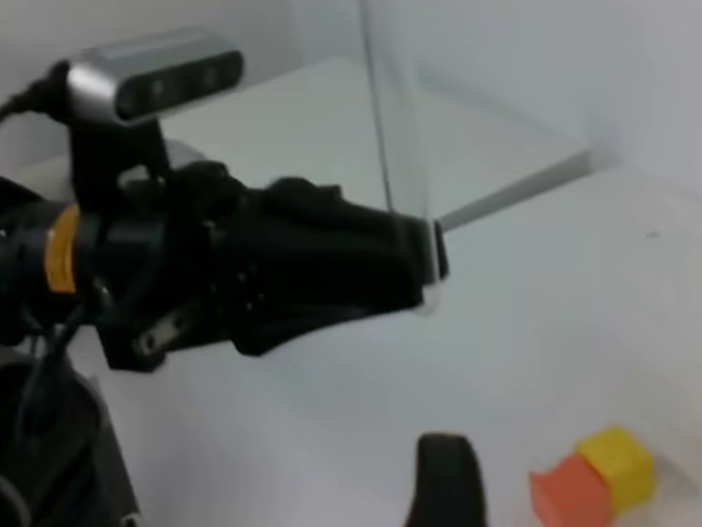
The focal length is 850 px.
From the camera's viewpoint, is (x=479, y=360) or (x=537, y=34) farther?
(x=537, y=34)

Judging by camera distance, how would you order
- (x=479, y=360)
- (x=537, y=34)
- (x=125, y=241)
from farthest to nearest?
(x=537, y=34) > (x=479, y=360) > (x=125, y=241)

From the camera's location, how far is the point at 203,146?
3.618ft

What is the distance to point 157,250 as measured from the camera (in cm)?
33.5

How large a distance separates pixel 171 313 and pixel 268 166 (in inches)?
27.02

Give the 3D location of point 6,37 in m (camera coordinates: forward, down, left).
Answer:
(1.210, -0.323, 0.491)

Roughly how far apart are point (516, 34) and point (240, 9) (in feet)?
1.770

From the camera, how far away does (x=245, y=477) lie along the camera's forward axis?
628 millimetres

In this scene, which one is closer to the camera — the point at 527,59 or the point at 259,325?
the point at 259,325

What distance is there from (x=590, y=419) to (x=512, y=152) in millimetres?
403

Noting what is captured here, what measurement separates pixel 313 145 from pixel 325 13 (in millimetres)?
368

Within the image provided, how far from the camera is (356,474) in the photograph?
0.611 meters

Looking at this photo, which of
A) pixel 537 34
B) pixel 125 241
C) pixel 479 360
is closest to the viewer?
pixel 125 241

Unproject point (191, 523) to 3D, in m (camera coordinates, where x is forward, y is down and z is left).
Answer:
(0.601, 0.185, 0.113)

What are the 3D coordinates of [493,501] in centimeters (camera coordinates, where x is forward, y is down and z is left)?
(57.1, 15.8, -9.5)

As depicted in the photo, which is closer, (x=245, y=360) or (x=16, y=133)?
(x=245, y=360)

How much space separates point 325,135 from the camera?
1064mm

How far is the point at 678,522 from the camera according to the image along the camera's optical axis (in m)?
0.536

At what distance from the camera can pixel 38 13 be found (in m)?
1.215

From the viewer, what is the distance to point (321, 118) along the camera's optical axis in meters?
1.105

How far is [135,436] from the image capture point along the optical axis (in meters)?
0.684

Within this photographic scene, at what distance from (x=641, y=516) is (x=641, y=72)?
0.460 metres

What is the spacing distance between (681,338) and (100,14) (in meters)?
0.952
